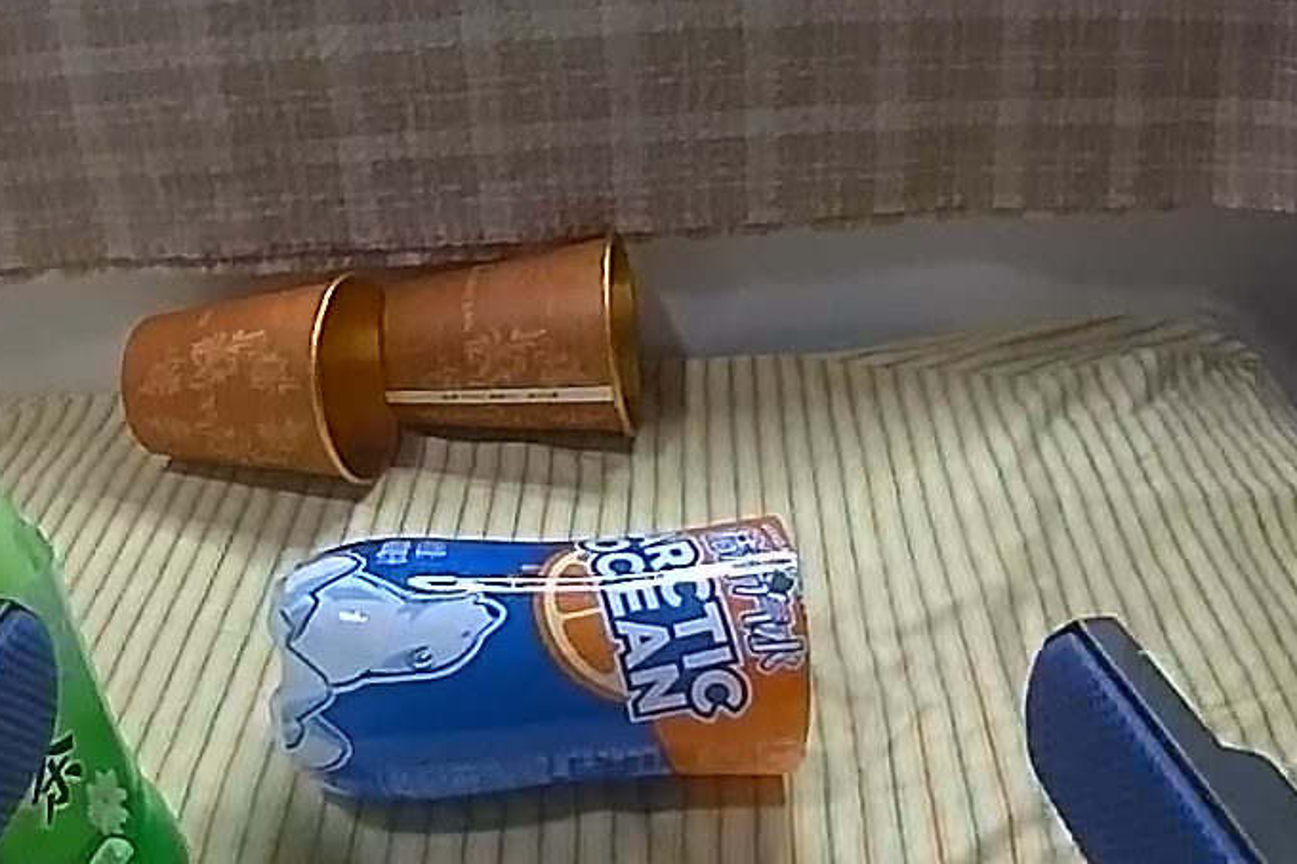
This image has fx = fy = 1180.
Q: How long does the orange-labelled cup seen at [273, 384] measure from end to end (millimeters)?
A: About 93 mm.
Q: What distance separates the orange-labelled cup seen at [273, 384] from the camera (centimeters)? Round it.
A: About 38 cm.
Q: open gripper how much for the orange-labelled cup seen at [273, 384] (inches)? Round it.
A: About 2 in.
